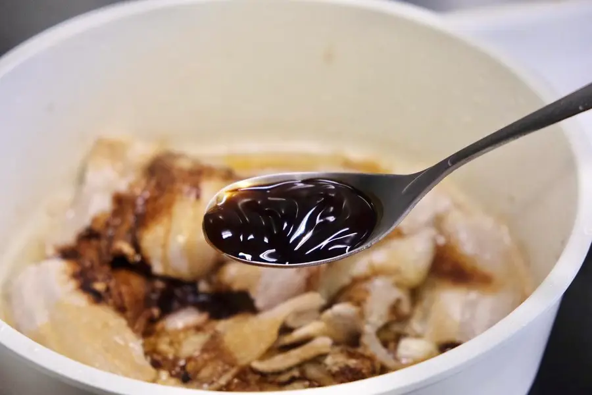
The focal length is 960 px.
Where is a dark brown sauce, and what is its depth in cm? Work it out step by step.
Pixel: (290, 221)
Opposite edges: (203, 228), (375, 216)
Span in pixels = sqrt((375 - 203)^2 + (228 - 216)^2) = 172 px
Physical span: about 4.7 cm
Depth = focal length * physical span / span in pixels = 960 * 4.7 / 172 = 26.2 cm
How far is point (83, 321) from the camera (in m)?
0.267
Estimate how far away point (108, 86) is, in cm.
32.3
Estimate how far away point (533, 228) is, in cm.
29.2
